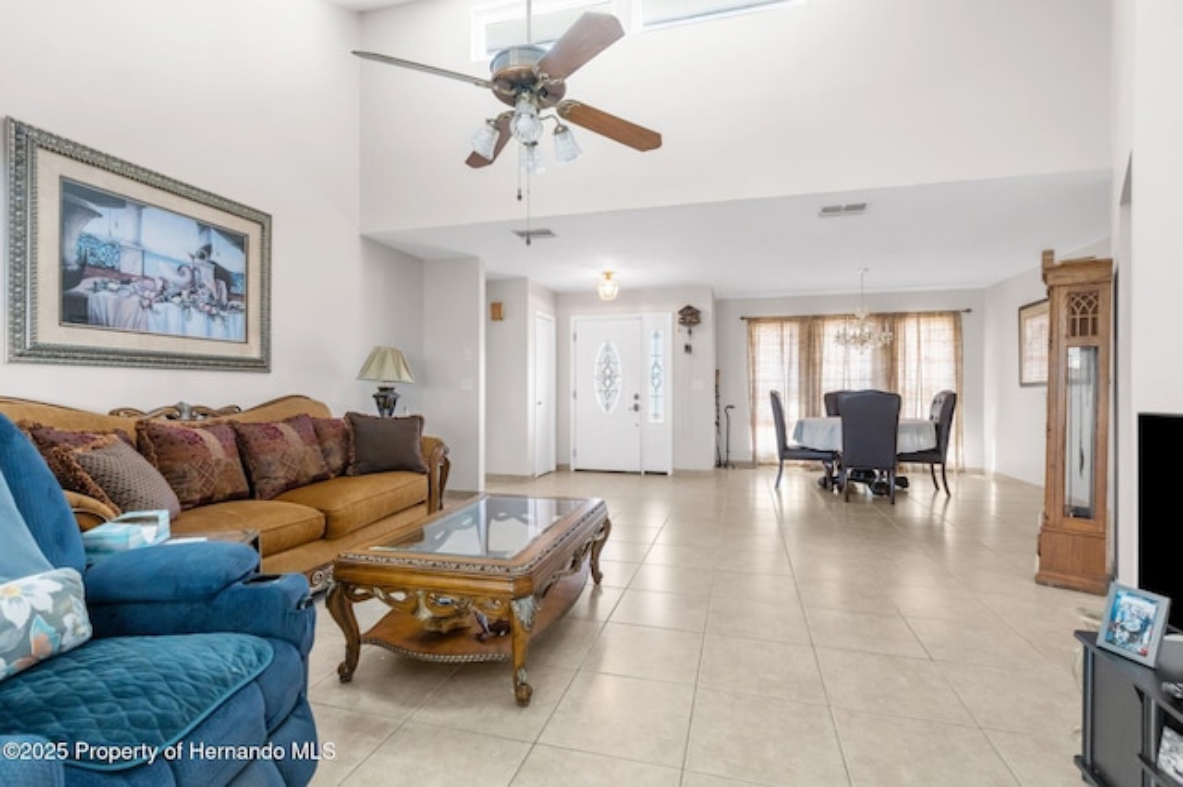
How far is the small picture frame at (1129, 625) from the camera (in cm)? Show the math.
Opposite edges: (1143, 589), (1123, 657)
Real size ≈ 16.0 cm
Size in the image = √((1143 - 1123)² + (657 - 589)²) = 71 px
Focal length ≈ 530 px
Distance = focal length × real size / size in the image = 530 × 16.0 / 71 = 119.4 cm
